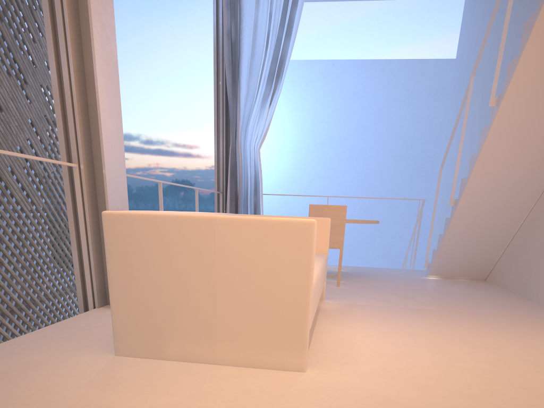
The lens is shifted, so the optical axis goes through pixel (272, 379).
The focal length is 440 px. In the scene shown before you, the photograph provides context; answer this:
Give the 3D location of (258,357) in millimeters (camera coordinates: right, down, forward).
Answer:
(-32, -55, 1063)

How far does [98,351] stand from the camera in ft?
3.77

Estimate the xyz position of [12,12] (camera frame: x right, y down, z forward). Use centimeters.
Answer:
(-197, -278, 331)

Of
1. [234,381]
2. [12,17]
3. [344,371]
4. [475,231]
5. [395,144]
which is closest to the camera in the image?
[234,381]

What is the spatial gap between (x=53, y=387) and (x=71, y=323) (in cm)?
57

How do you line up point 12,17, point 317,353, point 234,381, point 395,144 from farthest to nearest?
point 395,144 → point 12,17 → point 317,353 → point 234,381

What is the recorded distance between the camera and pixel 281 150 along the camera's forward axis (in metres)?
8.65

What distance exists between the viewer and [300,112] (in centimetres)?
837

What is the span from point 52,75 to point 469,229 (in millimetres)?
2069

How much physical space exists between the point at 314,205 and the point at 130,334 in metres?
1.50

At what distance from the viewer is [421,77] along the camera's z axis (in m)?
7.88

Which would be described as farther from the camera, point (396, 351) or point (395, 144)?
point (395, 144)

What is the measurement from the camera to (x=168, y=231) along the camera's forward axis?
0.99 m

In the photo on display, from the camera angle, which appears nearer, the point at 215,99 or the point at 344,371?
the point at 344,371

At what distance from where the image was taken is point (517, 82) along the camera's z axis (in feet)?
5.42

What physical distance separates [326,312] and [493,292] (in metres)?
1.20

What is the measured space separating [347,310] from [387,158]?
26.2 feet

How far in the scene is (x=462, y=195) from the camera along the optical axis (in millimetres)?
2199

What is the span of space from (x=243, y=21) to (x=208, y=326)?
9.30 ft

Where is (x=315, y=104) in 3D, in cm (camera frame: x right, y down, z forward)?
(82, -521, 829)

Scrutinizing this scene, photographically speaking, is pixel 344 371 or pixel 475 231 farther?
pixel 475 231

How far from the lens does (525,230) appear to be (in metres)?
2.29

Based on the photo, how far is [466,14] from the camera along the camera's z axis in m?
4.04
